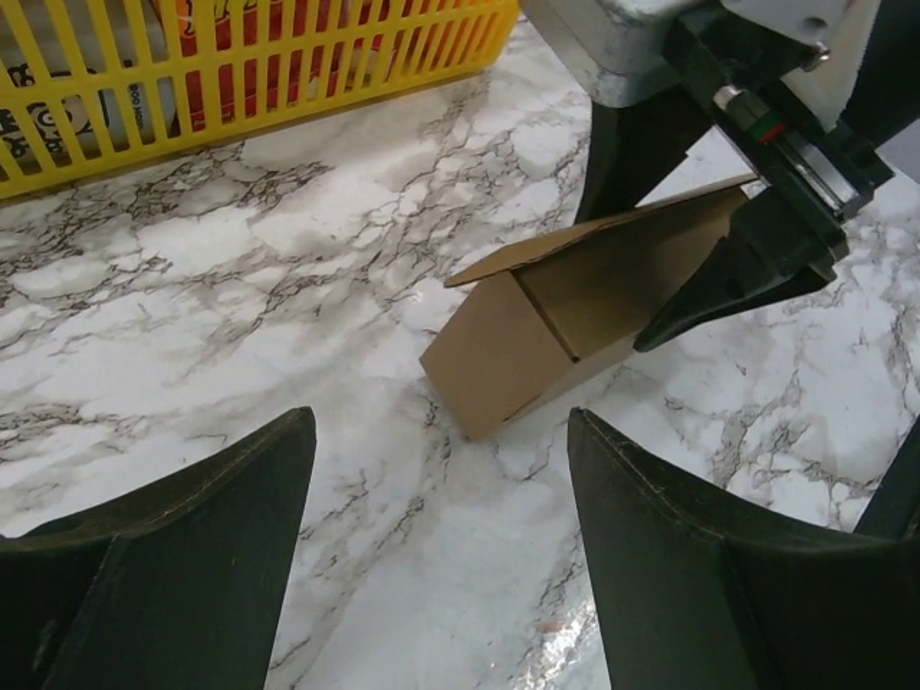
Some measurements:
Turning the photo upside down by spinning it 180 degrees, on which side would the basket at pixel (138, 79) appear, left or right?
(a) right
(b) left
Answer:
a
Which way does the basket at pixel (138, 79) travel if it's shoved outward, away from the photo's middle, left or right?
(a) left
(b) right
Answer:
a
